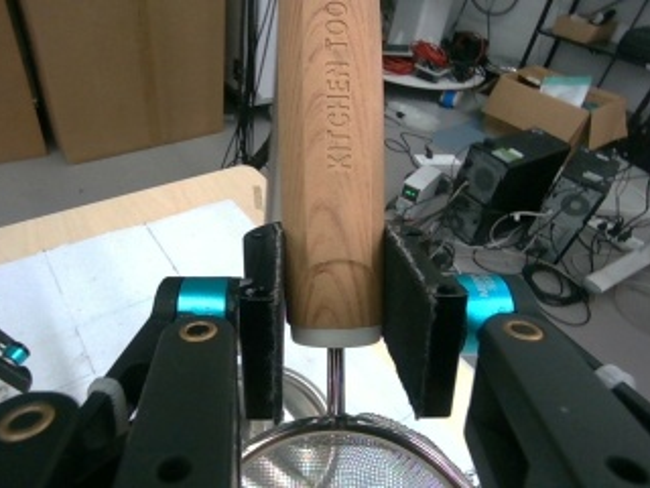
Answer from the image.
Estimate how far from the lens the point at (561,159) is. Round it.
174 cm or so.

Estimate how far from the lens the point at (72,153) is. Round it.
174 cm or so.

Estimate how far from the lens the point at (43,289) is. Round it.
47 cm or so.

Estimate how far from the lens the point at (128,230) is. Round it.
57 cm or so.

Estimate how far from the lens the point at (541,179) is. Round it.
173 cm or so.

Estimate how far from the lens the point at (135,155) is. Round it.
191 cm or so.

